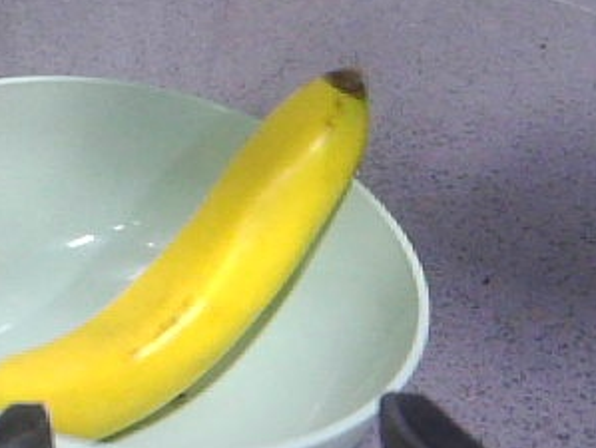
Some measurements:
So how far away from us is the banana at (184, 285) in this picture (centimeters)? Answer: 32.9 centimeters
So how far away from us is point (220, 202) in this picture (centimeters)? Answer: 34.6 centimeters
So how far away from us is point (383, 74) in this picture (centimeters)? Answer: 59.9 centimeters
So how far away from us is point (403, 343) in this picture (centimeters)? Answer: 29.5 centimeters
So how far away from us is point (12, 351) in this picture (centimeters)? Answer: 36.8 centimeters
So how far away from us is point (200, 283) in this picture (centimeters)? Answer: 32.8 centimeters
